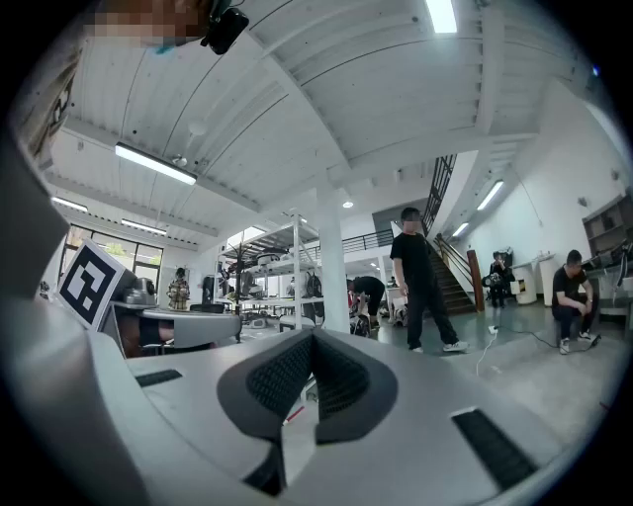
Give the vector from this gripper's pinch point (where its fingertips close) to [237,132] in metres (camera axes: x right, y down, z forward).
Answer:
(-0.849, -1.356, 1.151)

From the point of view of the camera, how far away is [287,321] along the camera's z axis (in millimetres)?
1353

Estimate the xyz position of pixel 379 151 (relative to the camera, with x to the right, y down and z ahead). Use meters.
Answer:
(0.812, -1.303, 1.634)

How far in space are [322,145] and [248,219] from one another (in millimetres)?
2036

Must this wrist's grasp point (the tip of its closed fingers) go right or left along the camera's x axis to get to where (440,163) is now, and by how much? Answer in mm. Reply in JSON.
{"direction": "right", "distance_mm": 2918}

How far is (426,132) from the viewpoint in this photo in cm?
127.9

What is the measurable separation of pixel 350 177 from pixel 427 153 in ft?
3.371

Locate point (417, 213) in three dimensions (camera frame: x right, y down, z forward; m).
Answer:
(1.139, -0.432, 1.464)

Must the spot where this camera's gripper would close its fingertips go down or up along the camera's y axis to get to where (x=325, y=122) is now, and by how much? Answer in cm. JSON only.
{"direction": "up", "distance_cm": 140.9}

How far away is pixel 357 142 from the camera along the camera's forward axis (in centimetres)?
154.0

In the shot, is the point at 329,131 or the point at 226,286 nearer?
the point at 329,131

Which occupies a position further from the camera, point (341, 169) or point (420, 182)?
point (420, 182)

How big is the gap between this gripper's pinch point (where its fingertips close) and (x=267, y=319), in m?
1.944

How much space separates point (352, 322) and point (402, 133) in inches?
97.02

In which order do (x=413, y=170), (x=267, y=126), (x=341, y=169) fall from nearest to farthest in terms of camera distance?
1. (x=267, y=126)
2. (x=341, y=169)
3. (x=413, y=170)

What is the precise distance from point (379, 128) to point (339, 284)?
182.5 centimetres

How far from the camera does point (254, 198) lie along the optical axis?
2438 millimetres

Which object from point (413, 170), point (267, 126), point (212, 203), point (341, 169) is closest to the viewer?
point (267, 126)

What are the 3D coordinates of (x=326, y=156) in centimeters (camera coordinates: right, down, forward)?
(13.4, -123.9, 173.6)

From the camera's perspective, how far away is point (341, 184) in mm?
1976

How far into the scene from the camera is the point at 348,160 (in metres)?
1.813

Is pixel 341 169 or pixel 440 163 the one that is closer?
pixel 341 169

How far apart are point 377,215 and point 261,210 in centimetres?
568.7

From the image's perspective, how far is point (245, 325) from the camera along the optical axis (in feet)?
5.560

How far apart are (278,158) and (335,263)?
4.928 ft

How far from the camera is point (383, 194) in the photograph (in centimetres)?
636.8

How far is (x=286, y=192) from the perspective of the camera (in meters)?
2.296
